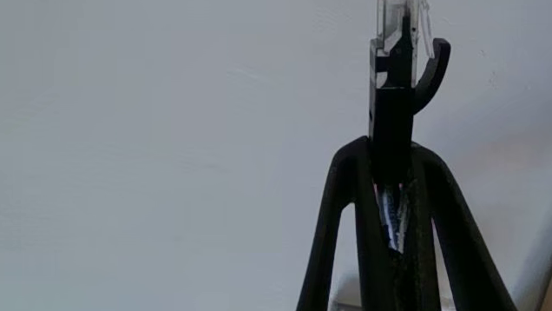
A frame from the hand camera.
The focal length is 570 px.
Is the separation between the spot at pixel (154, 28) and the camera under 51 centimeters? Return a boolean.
True
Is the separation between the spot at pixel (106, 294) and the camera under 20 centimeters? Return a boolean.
False
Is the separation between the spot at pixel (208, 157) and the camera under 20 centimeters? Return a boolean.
False
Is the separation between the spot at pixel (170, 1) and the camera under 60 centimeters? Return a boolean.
True
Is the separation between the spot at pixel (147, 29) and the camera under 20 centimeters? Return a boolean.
False
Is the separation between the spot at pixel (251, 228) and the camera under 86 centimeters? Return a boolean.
True
